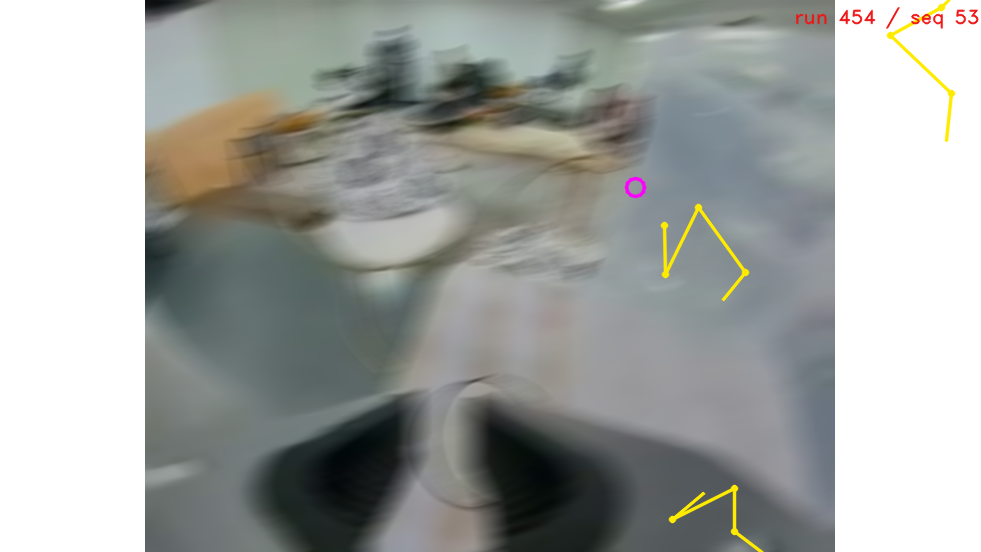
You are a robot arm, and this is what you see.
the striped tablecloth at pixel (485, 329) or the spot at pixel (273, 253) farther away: The spot at pixel (273, 253).
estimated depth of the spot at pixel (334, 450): 5.5cm.
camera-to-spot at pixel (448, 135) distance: 142.0cm.
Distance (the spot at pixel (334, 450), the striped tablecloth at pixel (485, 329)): 24.8cm.
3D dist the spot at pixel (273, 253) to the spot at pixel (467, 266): 140.2cm.
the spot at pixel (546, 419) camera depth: 8.5cm.
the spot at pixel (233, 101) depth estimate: 167.0cm.
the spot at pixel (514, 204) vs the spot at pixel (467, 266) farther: The spot at pixel (514, 204).
